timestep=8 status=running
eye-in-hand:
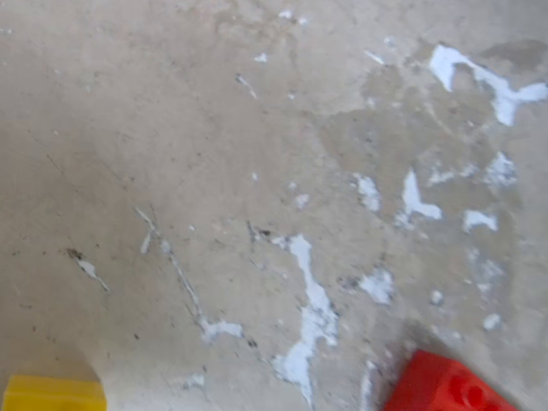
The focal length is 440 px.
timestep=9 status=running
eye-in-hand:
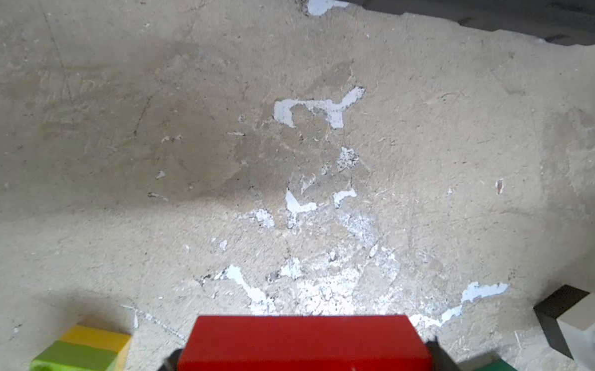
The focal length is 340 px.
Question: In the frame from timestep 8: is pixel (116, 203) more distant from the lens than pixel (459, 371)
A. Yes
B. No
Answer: B

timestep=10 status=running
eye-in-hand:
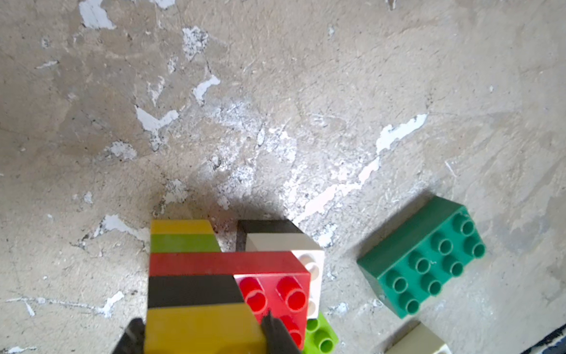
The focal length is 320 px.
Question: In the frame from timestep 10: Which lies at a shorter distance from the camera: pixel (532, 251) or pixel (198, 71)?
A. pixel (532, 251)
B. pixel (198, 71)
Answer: B

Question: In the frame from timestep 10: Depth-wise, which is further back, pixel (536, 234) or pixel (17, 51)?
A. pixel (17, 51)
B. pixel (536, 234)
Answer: B

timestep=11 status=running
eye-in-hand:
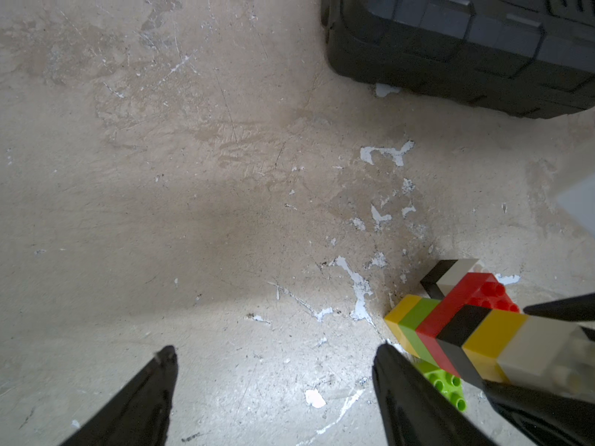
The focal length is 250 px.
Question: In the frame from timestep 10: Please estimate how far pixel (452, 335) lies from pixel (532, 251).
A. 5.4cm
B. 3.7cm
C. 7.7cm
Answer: C

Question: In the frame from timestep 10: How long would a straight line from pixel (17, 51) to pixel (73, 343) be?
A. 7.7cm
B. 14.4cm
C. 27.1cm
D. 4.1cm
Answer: B

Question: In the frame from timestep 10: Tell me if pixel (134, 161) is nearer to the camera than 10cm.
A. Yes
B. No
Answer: B

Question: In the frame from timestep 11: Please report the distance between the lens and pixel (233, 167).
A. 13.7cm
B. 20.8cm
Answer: B

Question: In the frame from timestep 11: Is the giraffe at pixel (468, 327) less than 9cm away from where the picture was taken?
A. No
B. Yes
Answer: A

